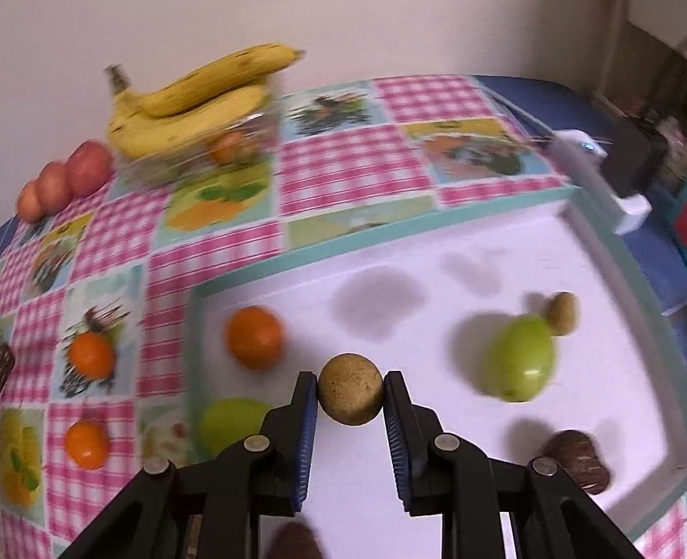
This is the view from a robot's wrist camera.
how far away is the spot at (218, 278) from the camera in this shot
approx. 19.9 cm

Can you measure the spot at (397, 267) to the spot at (178, 77)?
approx. 39.6 cm

distance from camera to the spot at (178, 77)?
approx. 34.5 cm

is the spot at (397, 267) behind the spot at (133, 261) depth-wise
Return a boolean.
false

How far back from the lens is the spot at (405, 153)?
approx. 28.1 cm

Depth estimate for the spot at (386, 78), please.
approx. 38.2 cm

